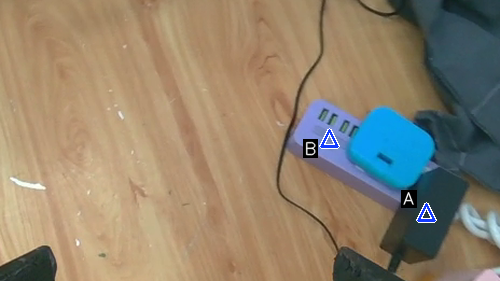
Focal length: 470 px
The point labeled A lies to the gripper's right.
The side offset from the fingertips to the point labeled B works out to 111 mm to the right.
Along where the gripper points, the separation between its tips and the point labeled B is 228 mm.
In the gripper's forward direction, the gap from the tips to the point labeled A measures 144 mm.
